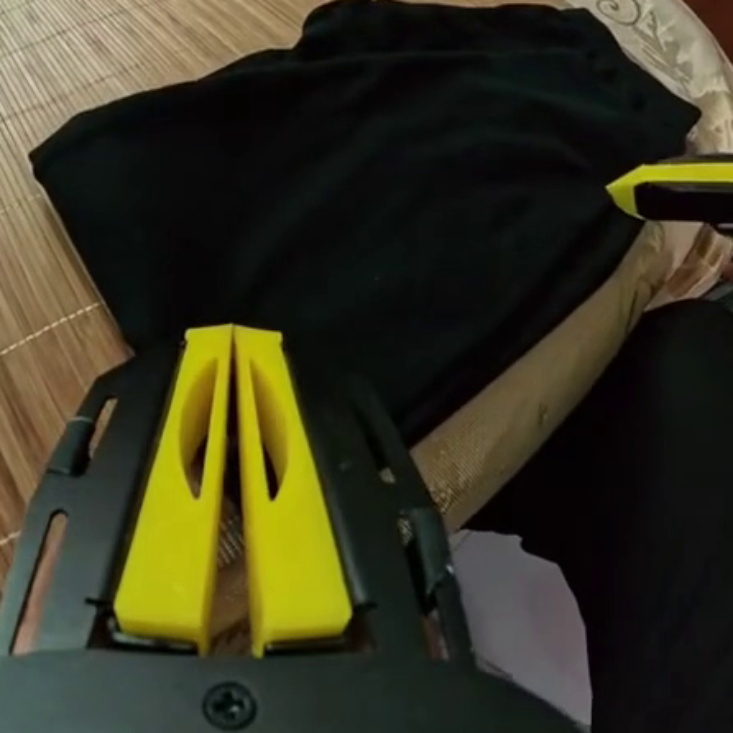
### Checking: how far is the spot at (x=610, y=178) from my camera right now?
Around 29.7 cm.

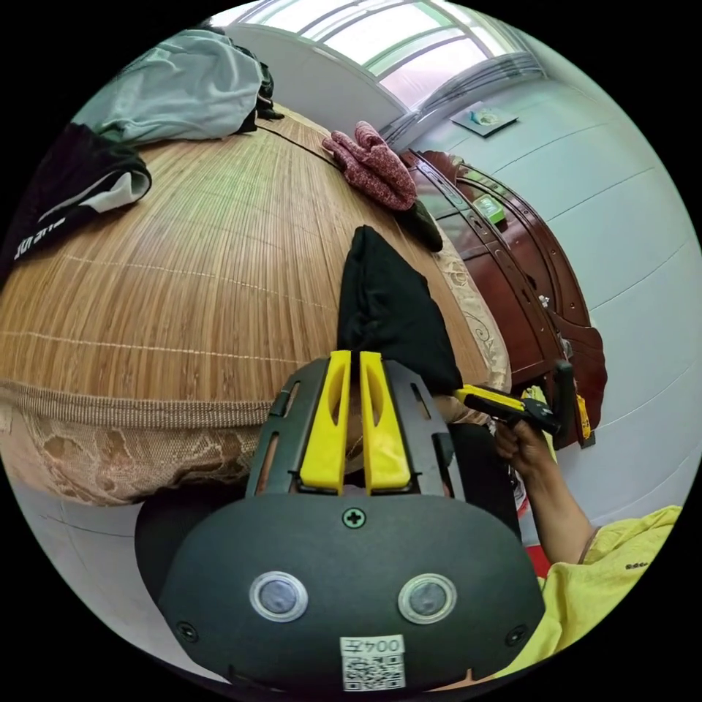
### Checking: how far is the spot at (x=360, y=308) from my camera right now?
Around 24.6 cm.

